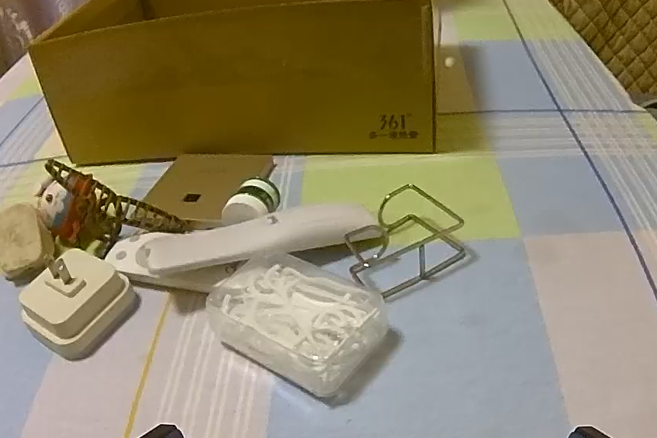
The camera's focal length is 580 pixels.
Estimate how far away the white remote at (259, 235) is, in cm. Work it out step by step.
True span ≈ 14.2 cm
Endpoints: (146, 257), (373, 214)
Apparent span = √((373 − 146)² + (257 − 214)²) = 231 px
Distance from the camera = focal length × true span / apparent span = 580 × 14.2 / 231 = 35.7 cm
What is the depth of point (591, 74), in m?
0.542
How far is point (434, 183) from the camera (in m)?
0.418
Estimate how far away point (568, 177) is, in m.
0.415
